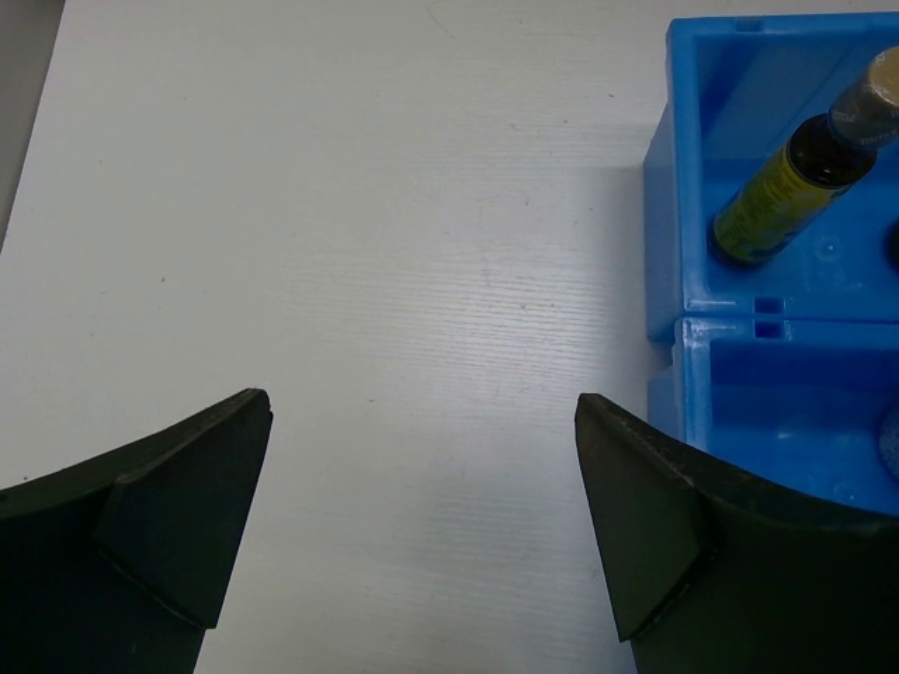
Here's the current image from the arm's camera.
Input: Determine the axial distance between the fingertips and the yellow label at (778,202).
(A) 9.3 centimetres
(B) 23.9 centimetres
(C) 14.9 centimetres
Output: C
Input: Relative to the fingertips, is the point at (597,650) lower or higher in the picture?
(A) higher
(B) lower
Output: B
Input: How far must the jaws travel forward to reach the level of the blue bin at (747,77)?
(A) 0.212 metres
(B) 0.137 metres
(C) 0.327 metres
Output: A
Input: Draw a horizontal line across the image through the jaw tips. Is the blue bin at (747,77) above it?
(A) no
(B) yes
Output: B
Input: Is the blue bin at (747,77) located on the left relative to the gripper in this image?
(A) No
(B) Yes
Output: A
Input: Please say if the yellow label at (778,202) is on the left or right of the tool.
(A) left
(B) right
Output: B
